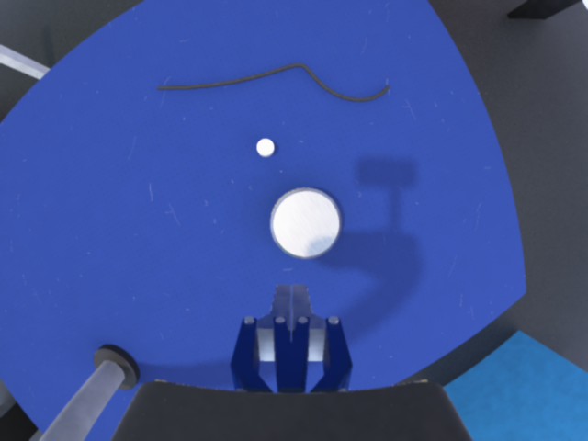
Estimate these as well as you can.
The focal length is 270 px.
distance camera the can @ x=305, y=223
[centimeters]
31.2 centimeters
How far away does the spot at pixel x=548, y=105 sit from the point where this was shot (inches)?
44.5 inches
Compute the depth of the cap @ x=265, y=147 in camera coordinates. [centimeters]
31.5 centimeters
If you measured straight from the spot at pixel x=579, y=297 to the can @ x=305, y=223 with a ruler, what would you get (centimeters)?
284.3 centimeters
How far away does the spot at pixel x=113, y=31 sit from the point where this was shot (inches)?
11.4 inches
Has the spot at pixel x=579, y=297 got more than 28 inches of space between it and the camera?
Yes
